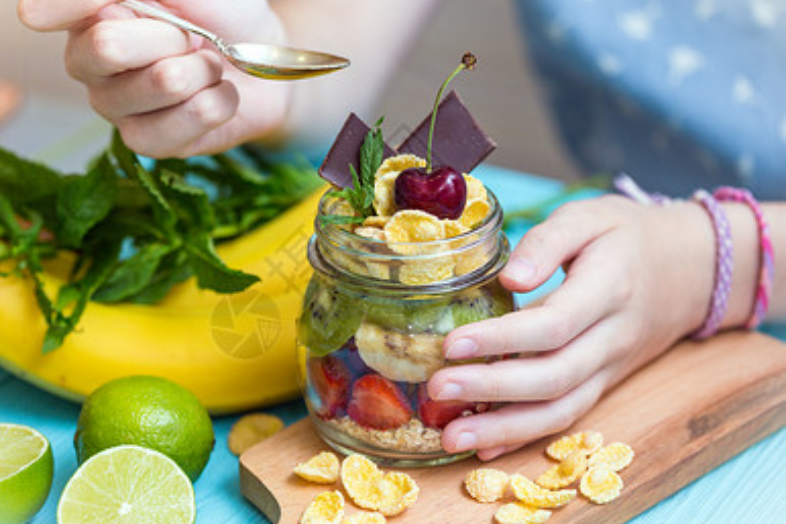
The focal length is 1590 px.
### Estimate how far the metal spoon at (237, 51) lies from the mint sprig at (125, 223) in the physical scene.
About 112 millimeters

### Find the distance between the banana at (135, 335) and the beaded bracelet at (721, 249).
About 244 millimeters

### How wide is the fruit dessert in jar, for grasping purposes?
About 71 millimeters

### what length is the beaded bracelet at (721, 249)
About 67 millimeters

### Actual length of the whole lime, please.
About 50 millimeters

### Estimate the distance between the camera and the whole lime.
About 582 millimeters

